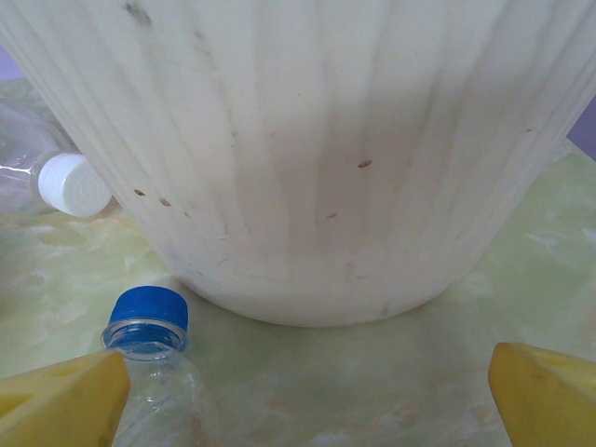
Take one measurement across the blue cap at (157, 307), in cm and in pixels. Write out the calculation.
Actual span ≈ 2.8 cm
Edges: (117, 303), (187, 310)
Span in pixels = sqrt((187 - 117)^2 + (310 - 303)^2) = 70 px
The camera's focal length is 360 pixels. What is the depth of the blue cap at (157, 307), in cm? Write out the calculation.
Depth = focal length * actual span / span in pixels = 360 * 2.8 / 70 = 14.4 cm
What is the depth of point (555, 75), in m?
0.076
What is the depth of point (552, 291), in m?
0.174
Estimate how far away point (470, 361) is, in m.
0.154
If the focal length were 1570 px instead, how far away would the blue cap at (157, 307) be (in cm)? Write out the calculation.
Depth = focal length * actual span / span in pixels = 1570 * 2.8 / 70 = 62.8 cm
